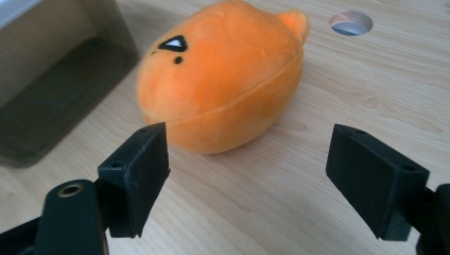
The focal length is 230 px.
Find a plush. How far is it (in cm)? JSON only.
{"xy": [223, 80], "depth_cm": 14.5}
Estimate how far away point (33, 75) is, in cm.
32.5
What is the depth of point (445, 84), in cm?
22.3
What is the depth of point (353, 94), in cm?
23.2
